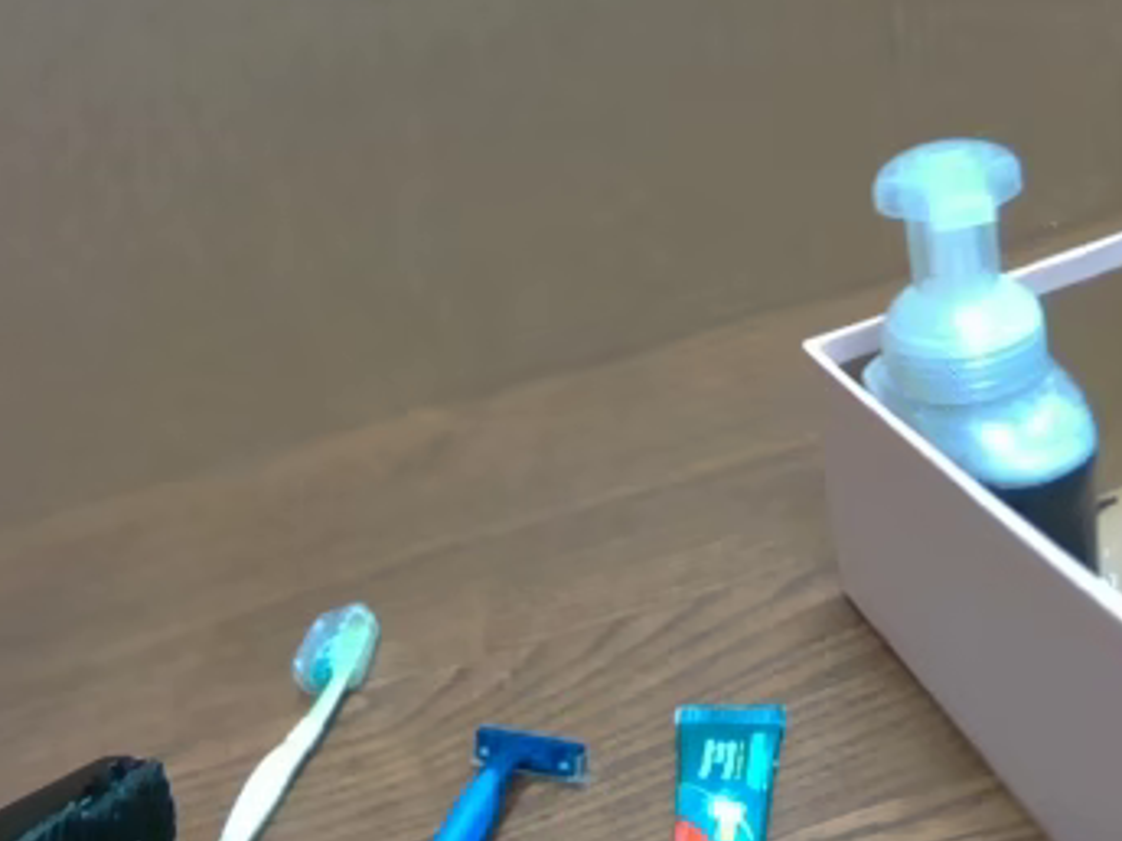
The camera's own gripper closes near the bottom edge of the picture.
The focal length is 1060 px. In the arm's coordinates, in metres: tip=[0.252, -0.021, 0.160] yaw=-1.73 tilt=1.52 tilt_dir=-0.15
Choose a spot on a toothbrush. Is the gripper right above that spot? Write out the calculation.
Toothbrush: at (331, 660)
Where the gripper would land: below the picture
Gap right in the picture ≈ -0.169 m
Gap up in the picture ≈ 0.251 m
Picture right, in the arm's axes = (cos(yaw), sin(yaw)) = (cos(-1.73), sin(-1.73)) = (-0.159, -0.987)
Picture up, in the arm's axes = (-sin(yaw), cos(yaw)) = (0.987, -0.159)
Move = gap right × picture right + gap up × picture up = -0.169 × (-0.159, -0.987) + 0.251 × (0.987, -0.159) = (0.275, 0.127) m
Target = tip + move = (0.252, -0.021) + (0.275, 0.127) = (0.527, 0.106) m
Distance to move = √(0.275² + 0.127²) = 0.303 m
Lined up (within 0.02 m)? 0.303 ≥ 0.02, so no
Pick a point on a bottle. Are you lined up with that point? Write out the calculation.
Bottle: at (970, 379)
Where the gripper would land: below the picture
Gap right in the picture ≈ 0.066 m
Gap up in the picture ≈ 0.177 m
Picture right, in the arm's axes = (cos(yaw), sin(yaw)) = (cos(-1.73), sin(-1.73)) = (-0.159, -0.987)
Picture up, in the arm's axes = (-sin(yaw), cos(yaw)) = (0.987, -0.159)
Move = gap right × picture right + gap up × picture up = 0.066 × (-0.159, -0.987) + 0.177 × (0.987, -0.159) = (0.164, -0.093) m
Target = tip + move = (0.252, -0.021) + (0.164, -0.093) = (0.416, -0.114) m
Distance to move = √(0.164² + (-0.093)²) = 0.189 m
Lined up (within 0.02 m)? 0.189 ≥ 0.02, so no
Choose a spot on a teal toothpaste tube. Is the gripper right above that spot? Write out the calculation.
Teal toothpaste tube: at (728, 738)
Where the gripper would land: below the picture
Gap right in the picture ≈ -0.017 m
Gap up in the picture ≈ 0.179 m
Picture right, in the arm's axes = (cos(yaw), sin(yaw)) = (cos(-1.73), sin(-1.73)) = (-0.159, -0.987)
Picture up, in the arm's axes = (-sin(yaw), cos(yaw)) = (0.987, -0.159)
Move = gap right × picture right + gap up × picture up = -0.017 × (-0.159, -0.987) + 0.179 × (0.987, -0.159) = (0.179, -0.012) m
Target = tip + move = (0.252, -0.021) + (0.179, -0.012) = (0.431, -0.033) m
Distance to move = √(0.179² + (-0.012)²) = 0.179 m
Lined up (within 0.02 m)? 0.179 ≥ 0.02, so no
